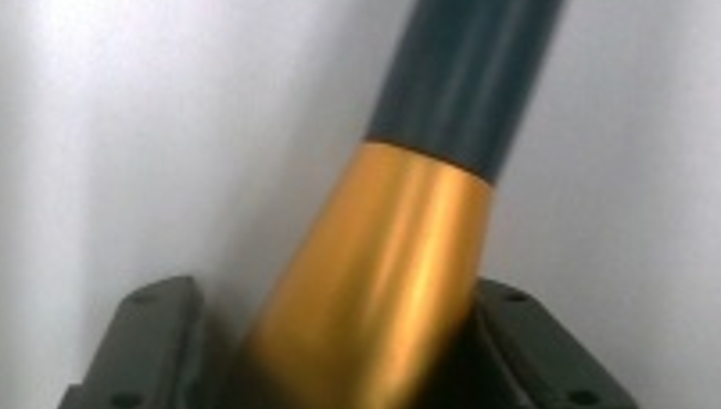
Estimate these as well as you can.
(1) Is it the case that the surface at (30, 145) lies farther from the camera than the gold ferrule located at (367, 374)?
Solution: Yes.
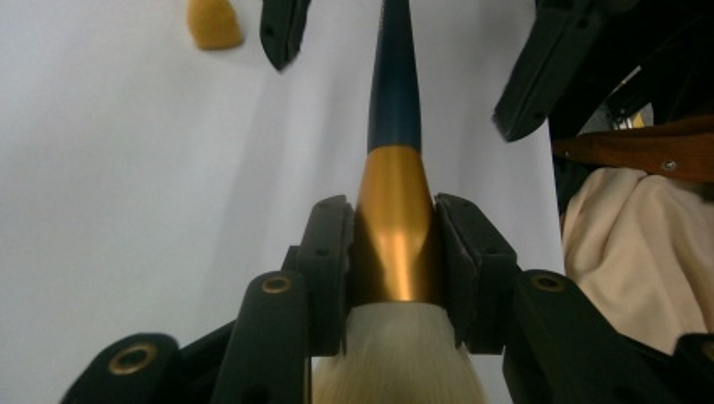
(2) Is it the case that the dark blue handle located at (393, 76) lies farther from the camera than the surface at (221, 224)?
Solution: No.
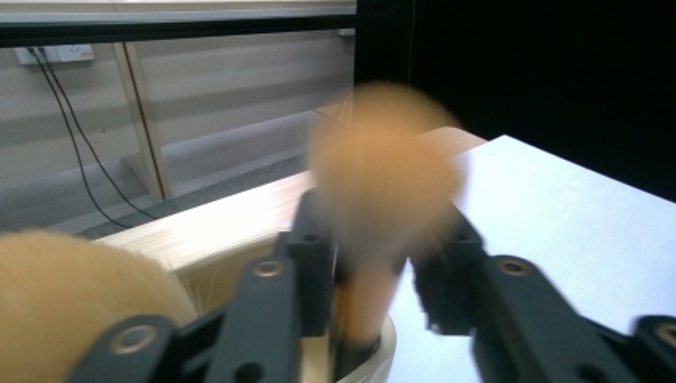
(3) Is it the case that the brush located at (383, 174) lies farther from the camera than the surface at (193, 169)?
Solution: No.
